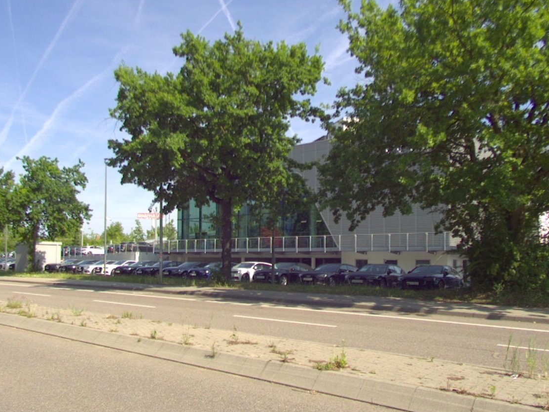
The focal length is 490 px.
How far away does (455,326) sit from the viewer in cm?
1130

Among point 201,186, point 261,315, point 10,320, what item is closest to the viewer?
point 10,320

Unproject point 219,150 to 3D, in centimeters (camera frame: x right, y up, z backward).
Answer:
(-232, 224, -2079)

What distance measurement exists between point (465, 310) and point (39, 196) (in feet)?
98.6

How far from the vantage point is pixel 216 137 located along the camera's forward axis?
813 inches

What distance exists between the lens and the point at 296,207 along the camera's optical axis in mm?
22547

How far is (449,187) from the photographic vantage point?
16.3m

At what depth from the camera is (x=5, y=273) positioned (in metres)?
40.1

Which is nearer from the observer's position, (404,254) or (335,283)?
(335,283)

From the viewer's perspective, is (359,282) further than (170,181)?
No

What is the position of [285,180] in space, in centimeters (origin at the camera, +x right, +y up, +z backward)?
(46, 105, -2121)

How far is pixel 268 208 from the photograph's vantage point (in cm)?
2500

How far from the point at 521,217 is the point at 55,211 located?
29.7m

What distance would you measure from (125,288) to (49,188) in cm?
1515

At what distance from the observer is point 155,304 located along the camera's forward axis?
1571 cm

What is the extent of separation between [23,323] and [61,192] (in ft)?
92.0

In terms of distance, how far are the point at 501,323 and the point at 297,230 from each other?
51058mm

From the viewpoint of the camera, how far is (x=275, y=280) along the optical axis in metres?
25.5

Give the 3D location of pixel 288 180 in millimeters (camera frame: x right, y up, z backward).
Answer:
(580, 1050, -21169)

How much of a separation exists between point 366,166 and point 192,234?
181 ft

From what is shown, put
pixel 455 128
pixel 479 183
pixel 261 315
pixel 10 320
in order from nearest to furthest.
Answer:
pixel 10 320, pixel 261 315, pixel 479 183, pixel 455 128

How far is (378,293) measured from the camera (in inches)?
749

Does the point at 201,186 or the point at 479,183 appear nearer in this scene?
the point at 479,183
